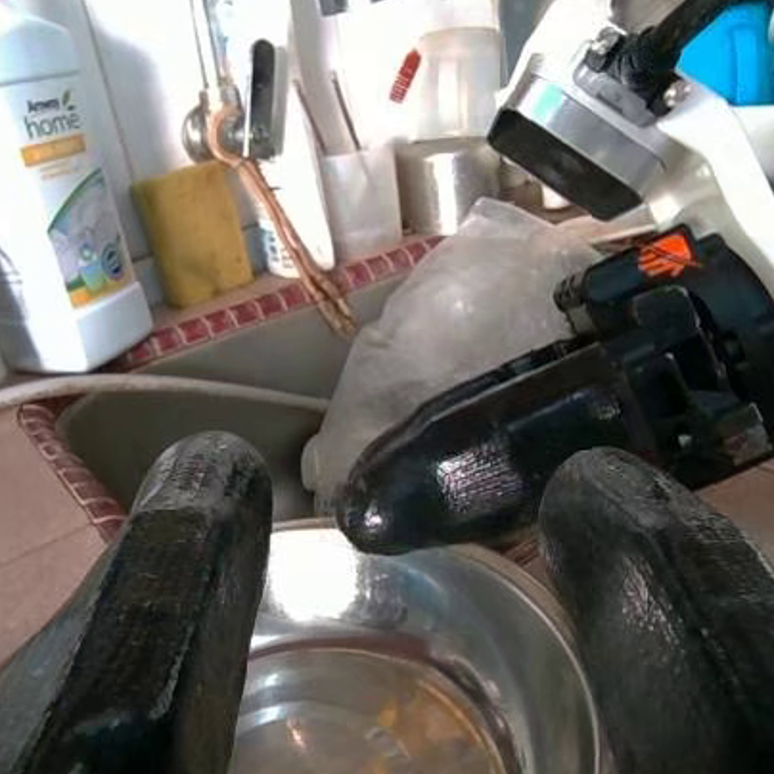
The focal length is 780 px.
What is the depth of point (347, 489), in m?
0.186
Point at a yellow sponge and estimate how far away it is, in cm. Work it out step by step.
Location: (186, 207)
Edge pixels: (175, 170), (216, 294)
Span in the image = √((216 − 175)² + (294 − 170)²) = 131 px
Actual span ≈ 8.9 cm
Distance = focal length × actual span / span in the image = 780 × 8.9 / 131 = 53.0 cm
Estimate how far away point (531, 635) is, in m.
0.176
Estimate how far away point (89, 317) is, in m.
0.457
